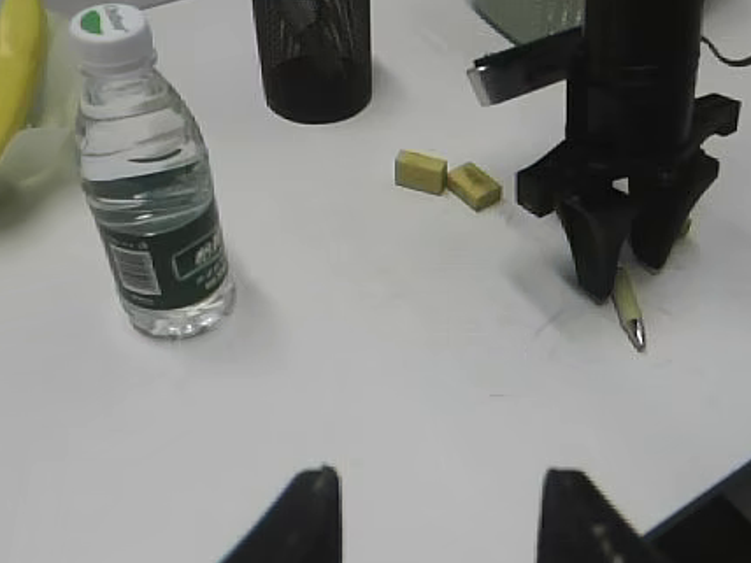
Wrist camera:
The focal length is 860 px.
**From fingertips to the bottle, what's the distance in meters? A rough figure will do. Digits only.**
0.31

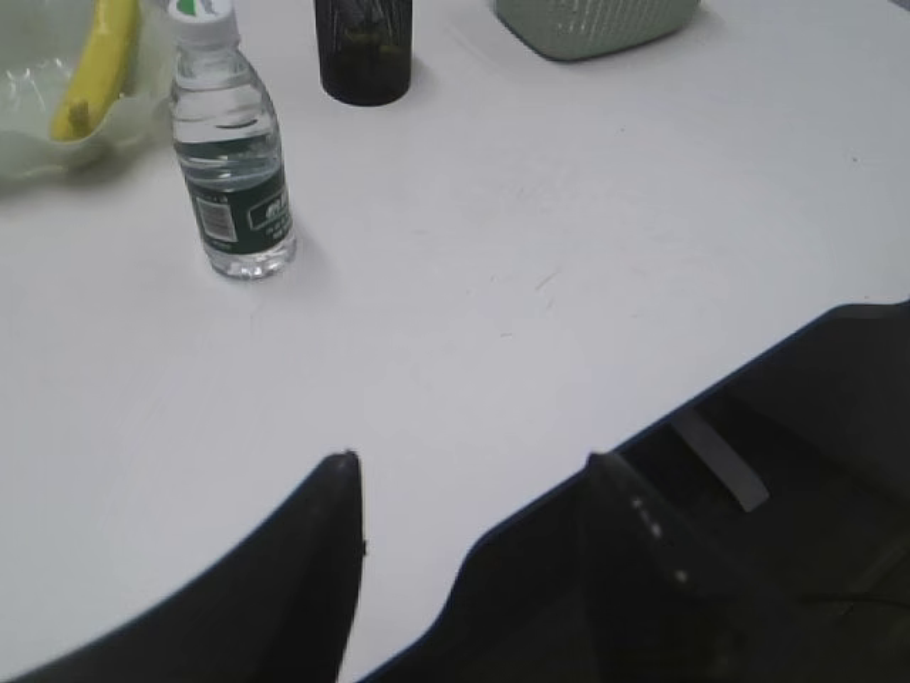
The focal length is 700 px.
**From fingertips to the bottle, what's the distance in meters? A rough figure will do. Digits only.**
0.32

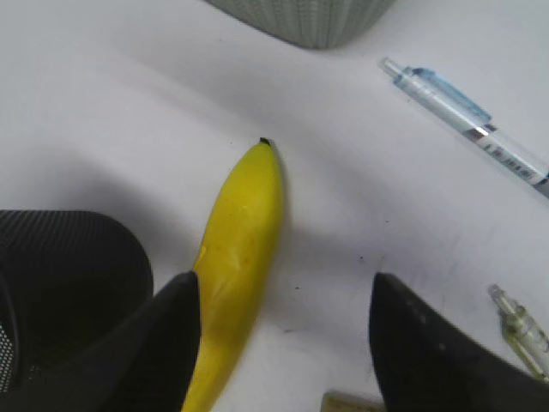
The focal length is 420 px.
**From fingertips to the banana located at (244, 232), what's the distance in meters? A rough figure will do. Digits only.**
0.07

